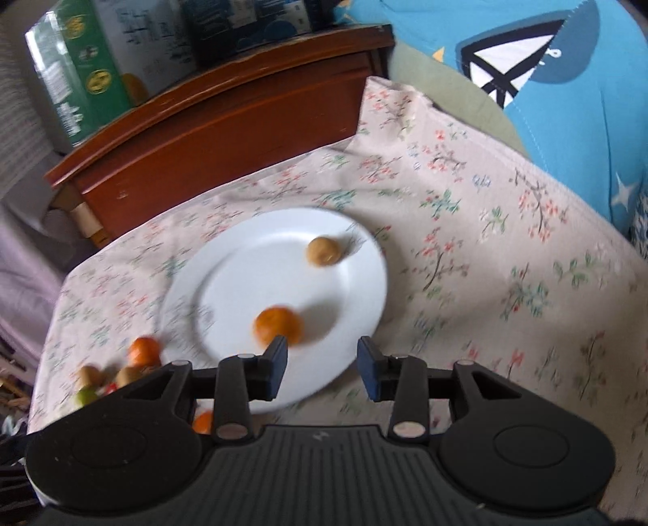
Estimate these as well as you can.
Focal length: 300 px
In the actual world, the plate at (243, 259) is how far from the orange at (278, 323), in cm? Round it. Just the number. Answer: 12
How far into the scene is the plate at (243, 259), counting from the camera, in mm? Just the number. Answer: 296
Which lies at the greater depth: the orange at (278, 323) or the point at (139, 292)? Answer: point at (139, 292)
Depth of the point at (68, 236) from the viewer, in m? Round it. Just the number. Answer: 0.47
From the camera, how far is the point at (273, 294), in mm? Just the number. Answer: 259
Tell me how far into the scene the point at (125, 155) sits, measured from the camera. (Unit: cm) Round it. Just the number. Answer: 31
